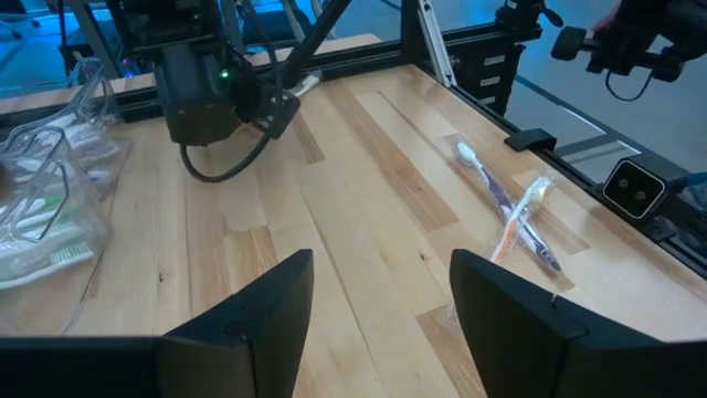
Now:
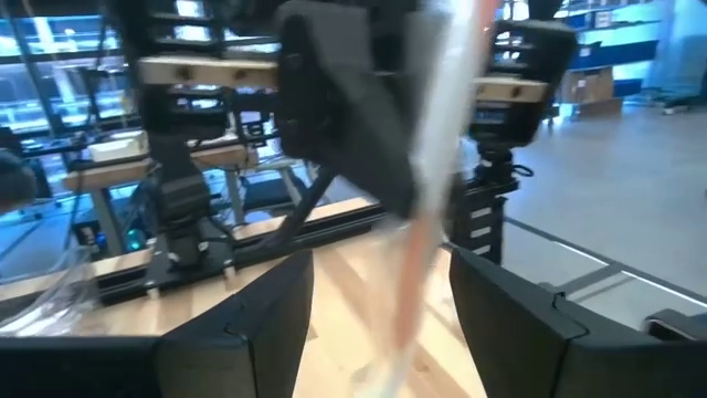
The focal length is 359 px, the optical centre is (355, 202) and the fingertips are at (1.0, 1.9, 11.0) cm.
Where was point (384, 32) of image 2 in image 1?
out of view
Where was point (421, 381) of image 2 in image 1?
[414, 198]
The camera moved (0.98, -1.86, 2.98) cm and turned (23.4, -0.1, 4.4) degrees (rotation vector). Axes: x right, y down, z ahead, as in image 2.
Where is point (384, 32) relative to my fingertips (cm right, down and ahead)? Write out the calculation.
Match in image 1: out of view, so can't triangulate
Depth: about 14.3 cm
Right of the camera = (x - centre x) * depth / focal length = (384 - 355) * 14.3 / 359 = 1.2 cm
Down from the camera = (y - centre y) * depth / focal length = (32 - 202) * 14.3 / 359 = -6.8 cm
Offset = (right, down, depth) - fingertips = (1.2, -6.8, 14.3) - (1.0, 1.9, 11.0) = (0.2, -8.7, 3.3) cm
Between the fingers? no
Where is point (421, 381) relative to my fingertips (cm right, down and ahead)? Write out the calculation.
Match in image 1: (414, 198)
Lens distortion: small
Corrected for the turn = (414, 198) rotated by (-23.4, 0.1, -4.4) degrees = (425, 347)
Disparity in y = 347 - 381 = -34 px
Pixels from centre = 347 - 202 = 145 px
Depth = (focal length * move down - pixels from centre * move ahead) / disparity = (359 * (-1.86) - 145 * 2.98) / (-34) = (-667.74 - 432.1) / (-34) = -1099.84 / (-34) = 32.3 cm
Right of the camera: about 6.0 cm
Down from the camera: about 16.2 cm
Offset = (right, down, depth) - fingertips = (6.0, 16.2, 32.3) - (1.0, 1.9, 11.0) = (5.0, 14.3, 21.3) cm
Between the fingers? no
